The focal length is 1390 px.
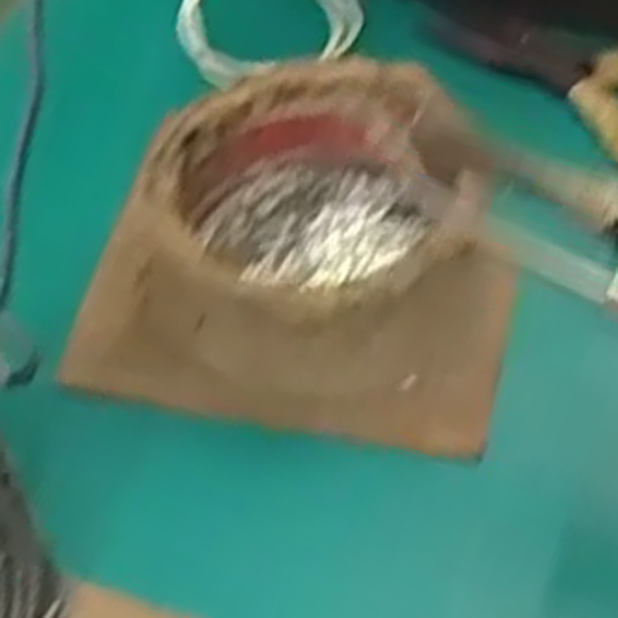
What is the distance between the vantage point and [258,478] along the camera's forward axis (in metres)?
0.34

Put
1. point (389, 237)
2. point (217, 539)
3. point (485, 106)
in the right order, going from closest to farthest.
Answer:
point (217, 539) < point (389, 237) < point (485, 106)

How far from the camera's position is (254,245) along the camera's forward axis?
1.227ft

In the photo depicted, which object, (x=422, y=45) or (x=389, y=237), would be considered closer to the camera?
(x=389, y=237)

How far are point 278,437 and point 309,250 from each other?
0.186ft

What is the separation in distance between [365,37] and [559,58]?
61mm

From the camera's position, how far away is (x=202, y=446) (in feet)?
1.12

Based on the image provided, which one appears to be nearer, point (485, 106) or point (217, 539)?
point (217, 539)

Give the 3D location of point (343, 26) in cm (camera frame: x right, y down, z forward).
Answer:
(1.1, -8.8, 43.4)

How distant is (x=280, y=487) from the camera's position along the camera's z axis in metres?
0.34

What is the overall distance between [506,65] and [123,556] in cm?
19.2

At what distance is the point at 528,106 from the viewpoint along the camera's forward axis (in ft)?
1.34

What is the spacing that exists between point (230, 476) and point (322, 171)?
0.10 metres

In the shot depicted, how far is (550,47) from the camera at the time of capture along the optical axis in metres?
0.42

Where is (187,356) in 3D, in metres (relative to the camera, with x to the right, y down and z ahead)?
(-0.031, 0.012, 0.351)

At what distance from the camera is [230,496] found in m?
0.33

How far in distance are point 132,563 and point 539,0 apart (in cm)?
21.1

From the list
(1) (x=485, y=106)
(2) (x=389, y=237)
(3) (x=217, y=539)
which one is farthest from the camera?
(1) (x=485, y=106)

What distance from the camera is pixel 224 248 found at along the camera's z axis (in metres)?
0.37

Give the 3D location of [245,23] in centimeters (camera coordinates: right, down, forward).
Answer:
(-2.0, -9.0, 43.7)

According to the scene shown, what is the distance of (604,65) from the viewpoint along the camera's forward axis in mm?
406

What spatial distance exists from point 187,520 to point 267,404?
0.04 meters

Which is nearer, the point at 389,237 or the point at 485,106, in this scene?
the point at 389,237
